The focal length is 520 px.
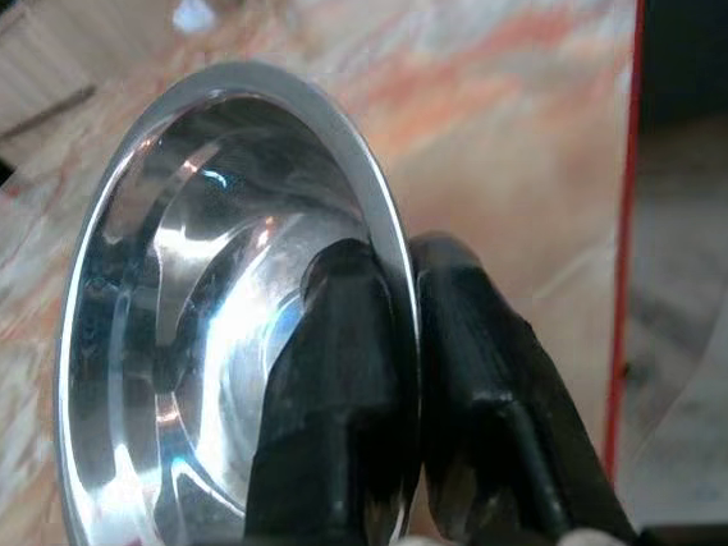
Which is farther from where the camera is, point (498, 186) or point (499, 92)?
point (499, 92)

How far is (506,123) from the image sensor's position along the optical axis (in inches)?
10.06

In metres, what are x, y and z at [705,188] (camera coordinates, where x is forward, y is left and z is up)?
(0.862, -0.588, 0.145)

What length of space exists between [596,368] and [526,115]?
0.150m

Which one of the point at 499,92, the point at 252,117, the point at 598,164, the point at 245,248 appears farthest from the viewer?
the point at 499,92

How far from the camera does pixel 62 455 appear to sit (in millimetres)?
154

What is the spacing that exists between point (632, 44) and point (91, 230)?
0.253m

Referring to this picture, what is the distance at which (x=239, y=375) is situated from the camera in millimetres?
157

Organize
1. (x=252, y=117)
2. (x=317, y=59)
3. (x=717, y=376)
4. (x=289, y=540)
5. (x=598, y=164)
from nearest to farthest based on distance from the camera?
1. (x=289, y=540)
2. (x=252, y=117)
3. (x=598, y=164)
4. (x=317, y=59)
5. (x=717, y=376)

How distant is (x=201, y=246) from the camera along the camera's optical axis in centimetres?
16.1

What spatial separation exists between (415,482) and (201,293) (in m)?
0.109

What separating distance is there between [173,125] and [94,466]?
0.105 meters

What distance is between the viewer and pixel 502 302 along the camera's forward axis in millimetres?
70

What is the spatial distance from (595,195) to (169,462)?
0.584 feet

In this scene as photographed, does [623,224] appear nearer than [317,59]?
Yes

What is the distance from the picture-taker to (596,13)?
0.280 meters

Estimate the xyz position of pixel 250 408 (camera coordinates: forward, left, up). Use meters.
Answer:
(0.153, 0.034, -0.041)

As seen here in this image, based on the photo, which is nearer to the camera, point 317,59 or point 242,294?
point 242,294

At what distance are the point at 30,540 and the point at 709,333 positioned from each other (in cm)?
92.9

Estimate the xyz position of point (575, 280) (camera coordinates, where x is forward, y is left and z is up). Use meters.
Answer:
(0.172, -0.072, -0.003)

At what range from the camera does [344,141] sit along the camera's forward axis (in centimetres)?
8.5

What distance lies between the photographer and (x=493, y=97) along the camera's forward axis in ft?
0.908

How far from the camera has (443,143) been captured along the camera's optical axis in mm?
273
